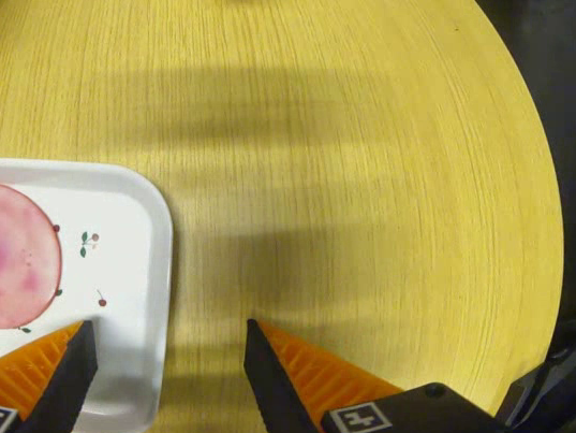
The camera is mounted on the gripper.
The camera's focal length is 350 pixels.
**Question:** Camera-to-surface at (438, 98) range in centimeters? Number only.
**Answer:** 19.6

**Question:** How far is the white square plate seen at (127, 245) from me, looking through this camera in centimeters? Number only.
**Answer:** 14.2

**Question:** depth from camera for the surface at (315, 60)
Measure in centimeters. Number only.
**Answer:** 18.0

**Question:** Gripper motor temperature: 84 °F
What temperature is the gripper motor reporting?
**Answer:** The gripper motor is reporting 84 °F.

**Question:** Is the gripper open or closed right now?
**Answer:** The gripper is open, with a wide gap between its fingers.

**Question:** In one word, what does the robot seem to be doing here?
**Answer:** Grasping

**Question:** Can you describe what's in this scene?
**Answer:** A light wooden table with a curved edge fills most of the view. On the left is part of a white tray with rounded corners and small cherry designs, with a round pink item on it. Two orange and black gripper fingers reach in from the bottom.

